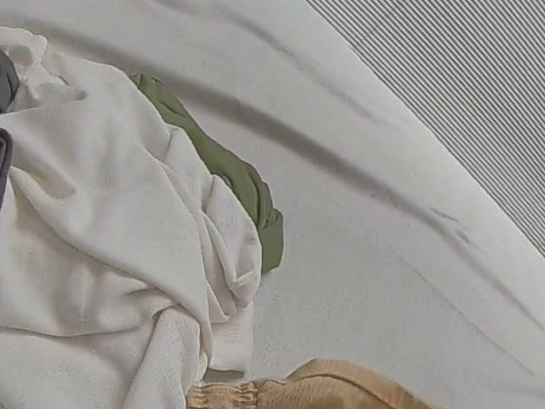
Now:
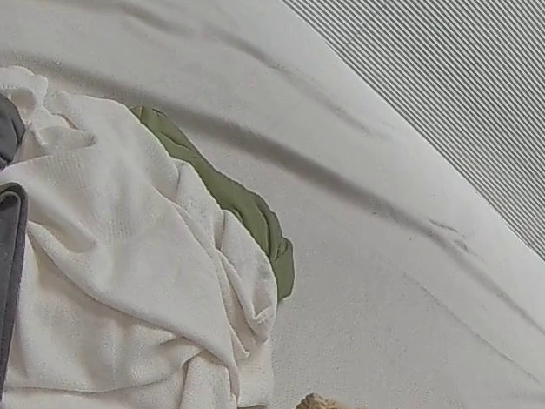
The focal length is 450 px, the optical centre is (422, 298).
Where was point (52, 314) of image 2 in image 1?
[26, 256]
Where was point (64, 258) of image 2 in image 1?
[43, 203]
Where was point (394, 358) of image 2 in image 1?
[382, 338]
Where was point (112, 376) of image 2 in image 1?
[80, 321]
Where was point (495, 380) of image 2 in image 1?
[488, 370]
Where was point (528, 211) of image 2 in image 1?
[533, 209]
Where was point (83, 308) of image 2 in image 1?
[57, 252]
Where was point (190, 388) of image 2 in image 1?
[158, 339]
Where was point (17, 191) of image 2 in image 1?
[3, 136]
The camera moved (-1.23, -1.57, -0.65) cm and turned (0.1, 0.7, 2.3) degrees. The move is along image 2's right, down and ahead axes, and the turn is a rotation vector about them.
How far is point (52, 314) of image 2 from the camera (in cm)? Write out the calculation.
Same point in image 1: (26, 256)
Lens distortion: too large to triangulate
Estimated depth: about 14.0 cm
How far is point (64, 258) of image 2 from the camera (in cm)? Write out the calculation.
Same point in image 1: (43, 203)
Lens distortion: too large to triangulate
Estimated depth: about 14.9 cm
